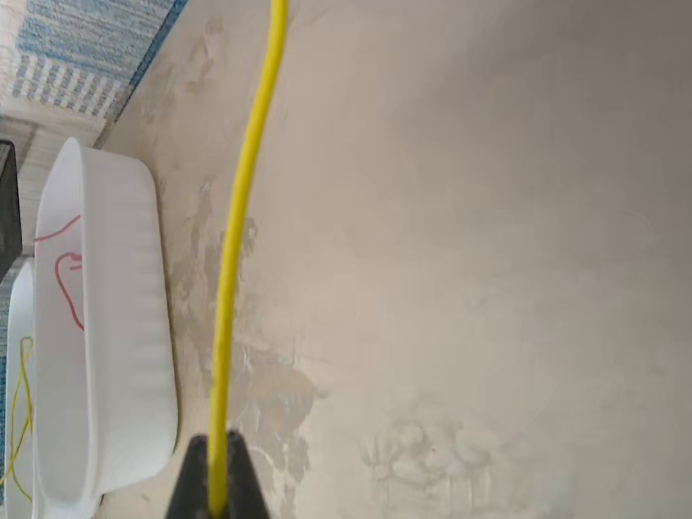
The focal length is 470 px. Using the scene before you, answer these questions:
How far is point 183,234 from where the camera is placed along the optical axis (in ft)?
1.026

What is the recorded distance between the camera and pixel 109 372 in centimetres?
26.6

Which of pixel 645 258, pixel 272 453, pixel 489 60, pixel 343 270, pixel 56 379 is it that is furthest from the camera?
pixel 56 379

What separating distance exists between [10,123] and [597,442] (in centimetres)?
54.3

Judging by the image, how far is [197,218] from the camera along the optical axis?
30.2 cm

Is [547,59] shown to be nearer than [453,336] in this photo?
Yes

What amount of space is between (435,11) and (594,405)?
12.8 cm

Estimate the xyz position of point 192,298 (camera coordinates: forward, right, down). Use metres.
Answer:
(0.303, -0.102, 0.025)

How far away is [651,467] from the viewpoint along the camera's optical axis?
0.478 ft

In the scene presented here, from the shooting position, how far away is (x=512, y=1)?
0.163m

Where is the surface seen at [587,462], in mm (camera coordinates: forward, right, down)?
(155, 60, 49)

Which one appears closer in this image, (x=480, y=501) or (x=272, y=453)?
(x=480, y=501)

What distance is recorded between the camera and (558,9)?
0.506ft

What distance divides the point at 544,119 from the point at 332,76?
0.095m

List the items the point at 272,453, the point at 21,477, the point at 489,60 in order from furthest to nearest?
the point at 21,477
the point at 272,453
the point at 489,60

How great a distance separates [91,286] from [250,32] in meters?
0.177

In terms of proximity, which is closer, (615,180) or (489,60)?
(615,180)

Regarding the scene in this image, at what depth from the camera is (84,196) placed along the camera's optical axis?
0.283m

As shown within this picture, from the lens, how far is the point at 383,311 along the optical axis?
0.651 feet

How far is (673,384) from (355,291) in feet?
0.326

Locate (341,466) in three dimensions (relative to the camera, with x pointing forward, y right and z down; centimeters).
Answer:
(21.5, -0.5, 8.0)

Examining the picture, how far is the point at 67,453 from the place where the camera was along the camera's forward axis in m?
0.362

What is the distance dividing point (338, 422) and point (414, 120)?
4.76 inches
